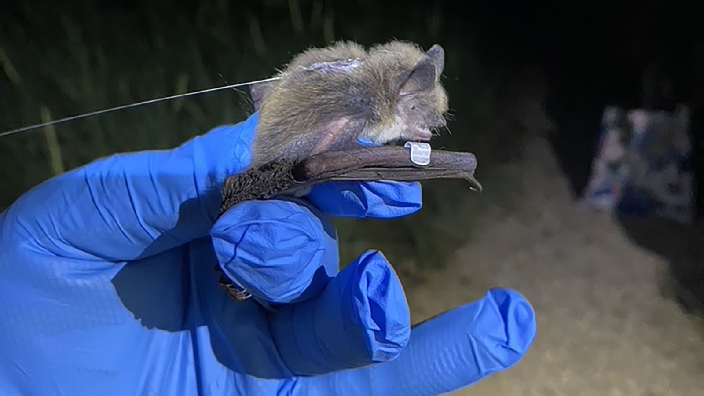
**Question:** Need depth of the adhesive patch on bat at x=335, y=65 from the camera.
**Answer:** approx. 191 millimeters

**Question:** I want to know how far pixel x=190, y=285 is from the camera.
**Answer:** approx. 244 millimeters

**Question:** checking depth order, pixel x=457, y=329 or the brown bat at x=348, y=123 nearer the camera?
**Answer:** the brown bat at x=348, y=123

